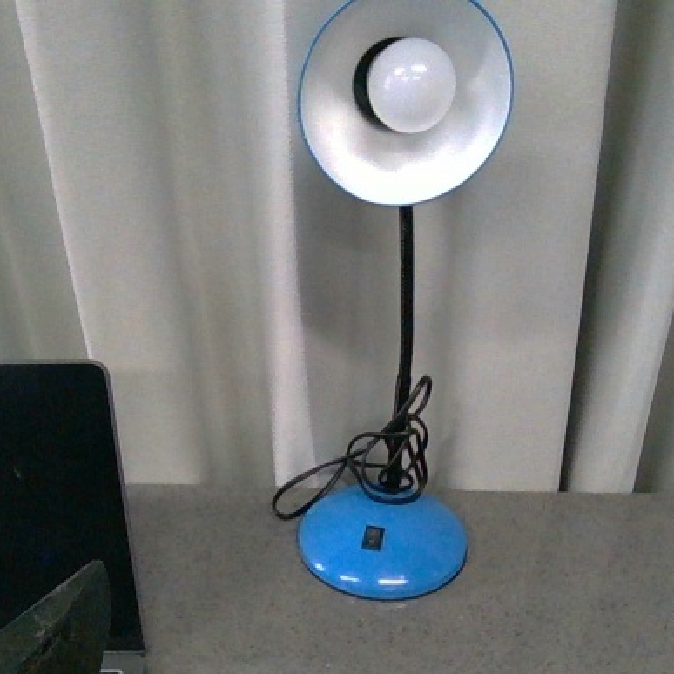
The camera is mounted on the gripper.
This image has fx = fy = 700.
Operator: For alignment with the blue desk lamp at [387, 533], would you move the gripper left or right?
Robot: right
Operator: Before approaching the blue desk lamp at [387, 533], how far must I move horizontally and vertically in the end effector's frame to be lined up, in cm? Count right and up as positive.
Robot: [3.9, -27.3]
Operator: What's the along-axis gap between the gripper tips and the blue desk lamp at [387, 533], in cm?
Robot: 35.0
